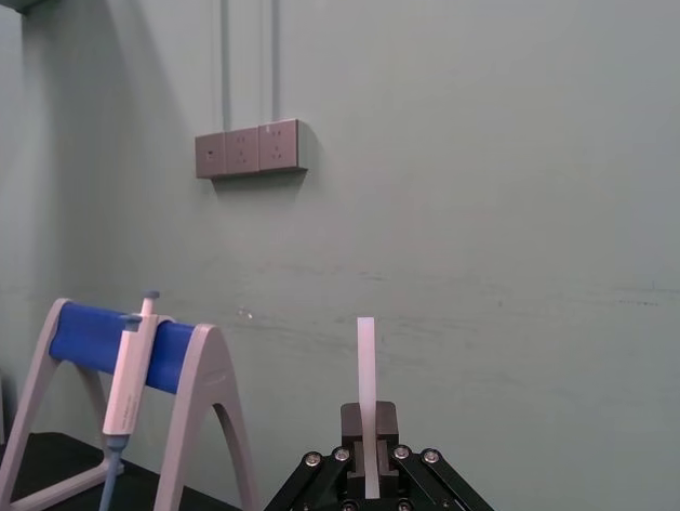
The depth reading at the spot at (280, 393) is 858 millimetres.
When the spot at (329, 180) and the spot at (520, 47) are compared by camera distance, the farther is the spot at (329, 180).
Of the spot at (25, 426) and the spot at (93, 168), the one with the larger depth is the spot at (93, 168).
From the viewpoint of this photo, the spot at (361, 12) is 739 millimetres away.
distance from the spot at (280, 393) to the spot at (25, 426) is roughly 432 millimetres
